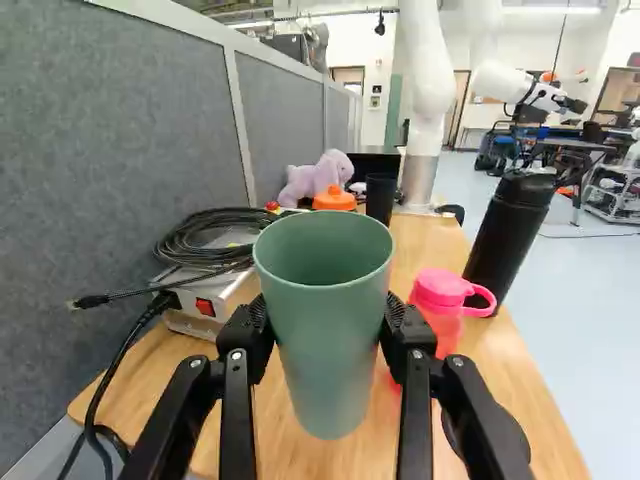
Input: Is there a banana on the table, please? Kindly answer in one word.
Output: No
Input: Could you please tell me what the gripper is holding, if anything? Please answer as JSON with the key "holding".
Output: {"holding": "green cup"}
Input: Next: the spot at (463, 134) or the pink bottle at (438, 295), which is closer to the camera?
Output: pink bottle at (438, 295)
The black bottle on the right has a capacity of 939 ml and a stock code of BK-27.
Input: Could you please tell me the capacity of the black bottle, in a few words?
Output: 939 ml
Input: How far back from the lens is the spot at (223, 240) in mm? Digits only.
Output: 443
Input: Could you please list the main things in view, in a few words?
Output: Cup, bottles, plush toy, cables, metal box, robot arms, table
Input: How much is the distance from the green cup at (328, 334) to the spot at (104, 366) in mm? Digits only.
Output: 466
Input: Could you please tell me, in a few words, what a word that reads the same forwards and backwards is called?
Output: A palindrome
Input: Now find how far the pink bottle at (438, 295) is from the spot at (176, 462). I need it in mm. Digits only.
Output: 216
